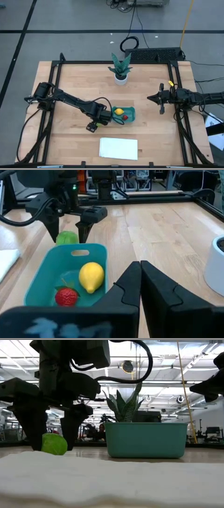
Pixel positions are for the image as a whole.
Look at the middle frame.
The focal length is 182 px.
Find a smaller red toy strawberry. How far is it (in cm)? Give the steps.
Location: (67, 296)
Edge pixels: (55, 296), (77, 296)
Size in the image = 77 - 55 = 22 px
True size: about 3.3 cm
Distance from the camera = focal length * true size / size in the image = 182 * 3.3 / 22 = 27.3 cm
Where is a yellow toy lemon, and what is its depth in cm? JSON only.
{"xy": [90, 275], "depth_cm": 30.0}
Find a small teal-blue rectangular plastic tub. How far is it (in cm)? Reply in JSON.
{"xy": [47, 282], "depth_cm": 30.1}
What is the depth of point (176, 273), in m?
0.367
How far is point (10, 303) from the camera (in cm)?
29.5
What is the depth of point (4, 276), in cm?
35.4
